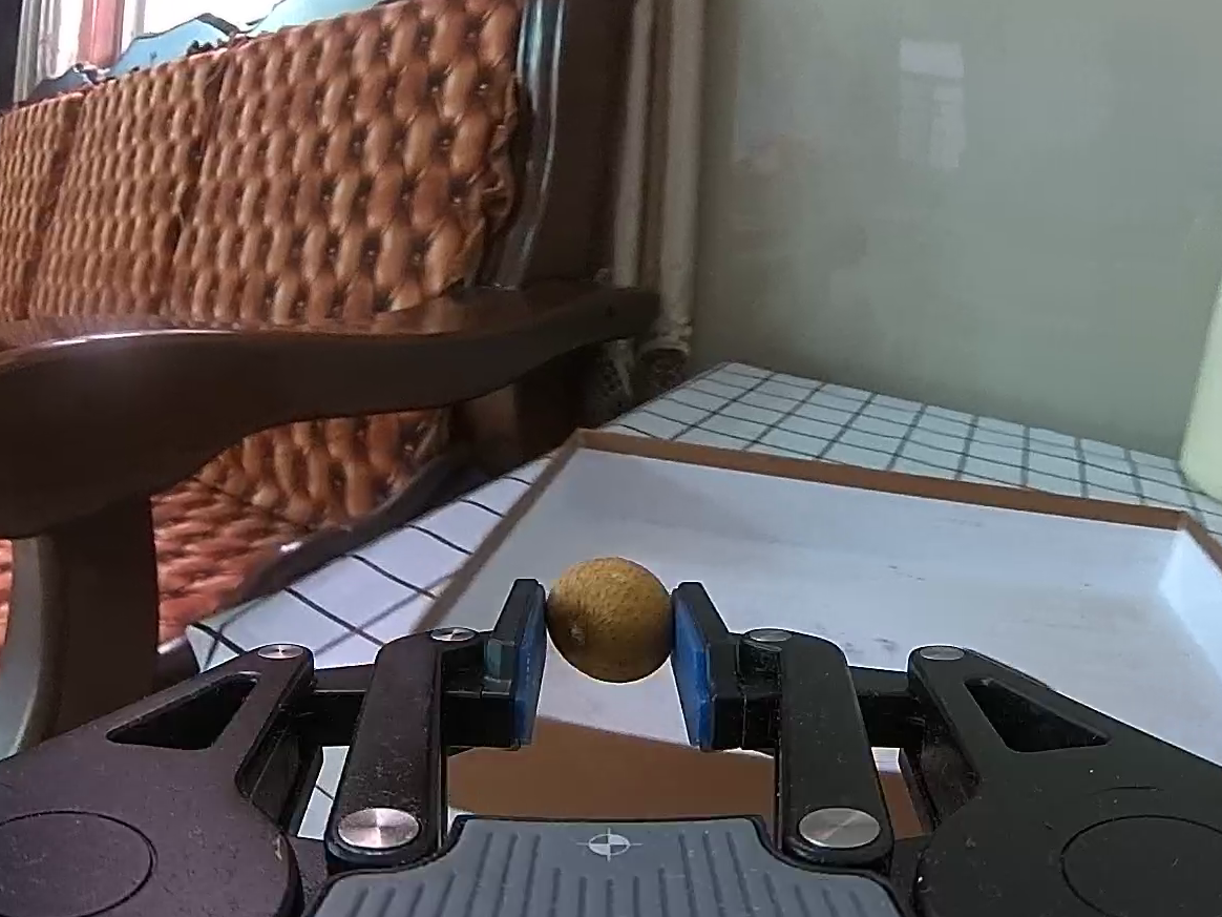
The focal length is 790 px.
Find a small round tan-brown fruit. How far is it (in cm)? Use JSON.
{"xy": [607, 616], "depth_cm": 13.3}
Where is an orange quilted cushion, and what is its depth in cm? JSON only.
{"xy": [243, 234], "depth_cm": 76.6}
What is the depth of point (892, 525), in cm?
36.2
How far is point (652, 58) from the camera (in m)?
0.70
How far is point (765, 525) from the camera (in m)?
0.38
